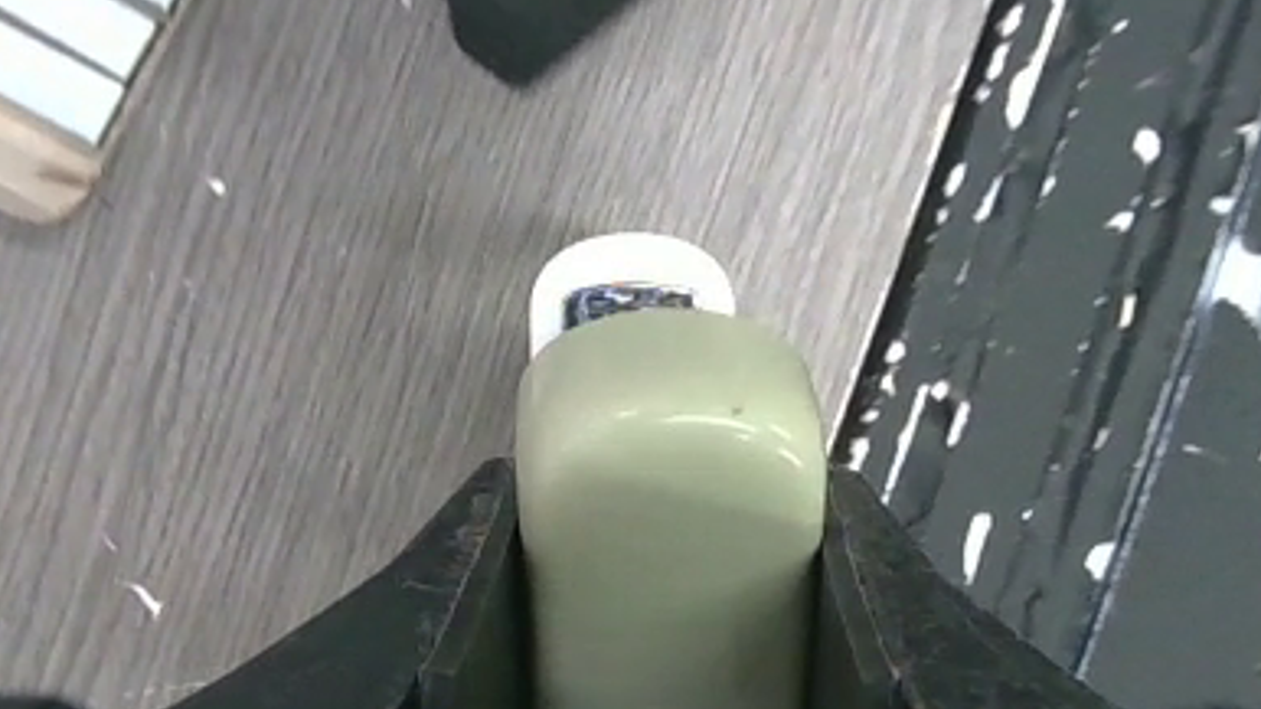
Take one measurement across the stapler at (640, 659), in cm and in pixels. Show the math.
Actual size ≈ 1.9 cm
Edge pixels: (537, 659), (808, 659)
Apparent size = 808 − 537 = 271 px
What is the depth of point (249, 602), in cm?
24.3
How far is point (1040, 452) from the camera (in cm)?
26.1
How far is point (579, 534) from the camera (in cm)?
10.9
